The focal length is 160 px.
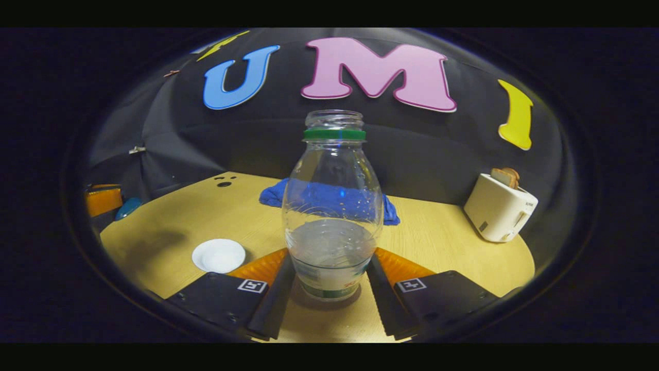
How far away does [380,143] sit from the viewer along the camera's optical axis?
38.1cm

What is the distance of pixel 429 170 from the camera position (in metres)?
0.40

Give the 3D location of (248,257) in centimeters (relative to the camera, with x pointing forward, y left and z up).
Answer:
(21.6, 13.8, -11.5)

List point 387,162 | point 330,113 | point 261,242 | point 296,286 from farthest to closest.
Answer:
point 387,162 → point 261,242 → point 296,286 → point 330,113

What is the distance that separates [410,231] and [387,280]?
26.8cm

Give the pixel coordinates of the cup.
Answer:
(219, 255)

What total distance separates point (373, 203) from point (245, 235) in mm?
273

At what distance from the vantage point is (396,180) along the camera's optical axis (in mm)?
440

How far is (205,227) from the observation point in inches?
10.29

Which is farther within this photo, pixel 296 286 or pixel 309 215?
pixel 296 286

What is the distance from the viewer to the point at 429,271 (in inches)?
3.14

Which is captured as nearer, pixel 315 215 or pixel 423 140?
pixel 315 215

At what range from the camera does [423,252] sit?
245mm

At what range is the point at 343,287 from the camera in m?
0.11

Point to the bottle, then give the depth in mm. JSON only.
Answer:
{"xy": [332, 217], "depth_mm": 86}

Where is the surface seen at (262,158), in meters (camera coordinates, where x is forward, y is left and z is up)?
(0.530, 0.252, 0.166)

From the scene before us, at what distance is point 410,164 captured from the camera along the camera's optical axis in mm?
400

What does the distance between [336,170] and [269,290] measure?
9.1 centimetres

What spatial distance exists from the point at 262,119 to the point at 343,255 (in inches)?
20.86

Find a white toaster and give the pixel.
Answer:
(499, 208)
